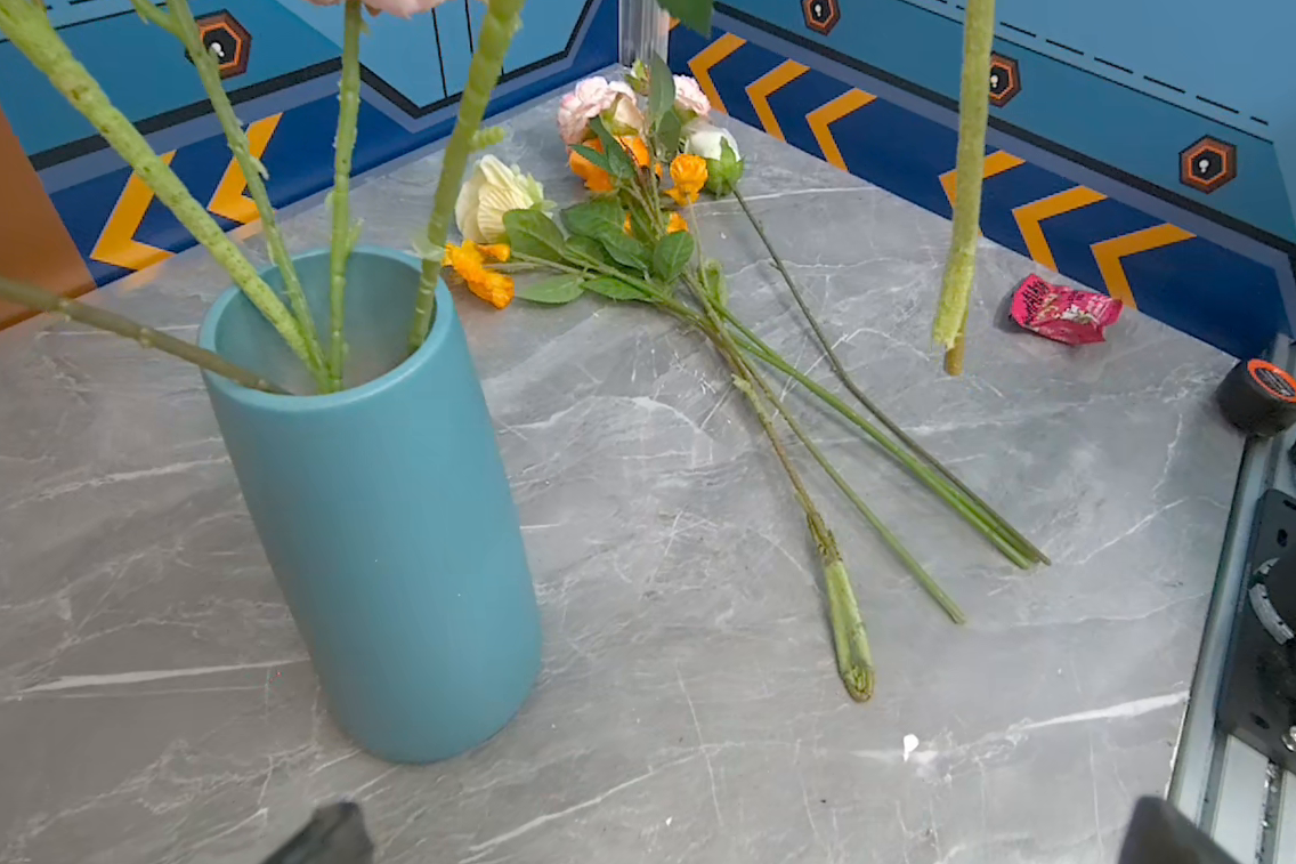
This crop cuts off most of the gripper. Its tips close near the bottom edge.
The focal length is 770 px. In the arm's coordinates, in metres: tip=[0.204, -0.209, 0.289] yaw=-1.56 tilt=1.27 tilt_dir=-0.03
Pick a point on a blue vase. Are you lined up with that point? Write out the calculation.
Blue vase: pixel (370, 468)
Going straight down, the gripper lands: below the image
Offset right in the image ≈ -0.102 m
Offset up in the image ≈ 0.123 m
Image right, in the arm's axes = (cos(yaw), sin(yaw)) = (cos(-1.56), sin(-1.56)) = (0.011, -1.000)
Image up, in the arm's axes = (-sin(yaw), cos(yaw)) = (1.000, 0.011)
Move = offset right * image right + offset up * image up = -0.102 * (0.011, -1.000) + 0.123 * (1.000, 0.011) = (0.122, 0.103) m
Target = tip + move = (0.204, -0.209) + (0.122, 0.103) = (0.326, -0.106) m
Distance to move = sqrt(0.122^2 + 0.103^2) = 0.160 m
Lined up (within 0.02 m)? 0.160 >= 0.02, so no
